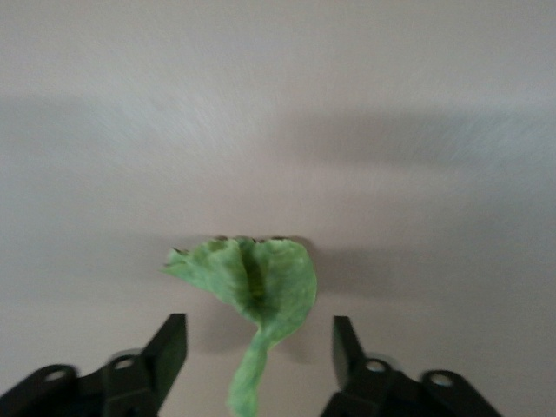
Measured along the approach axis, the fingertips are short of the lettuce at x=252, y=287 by 4.2cm.
